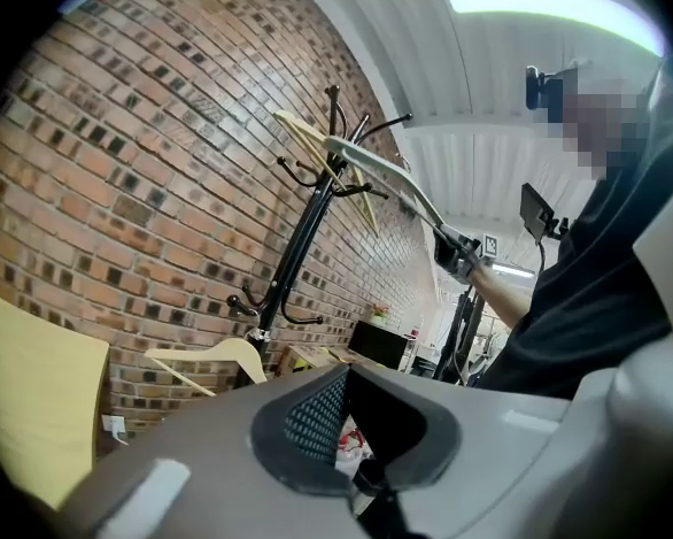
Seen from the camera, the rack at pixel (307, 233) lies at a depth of four hundred eighteen millimetres.
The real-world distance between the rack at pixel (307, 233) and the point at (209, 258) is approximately three hundred forty-nine millimetres.
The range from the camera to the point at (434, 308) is three thousand nine hundred eighty-seven millimetres.
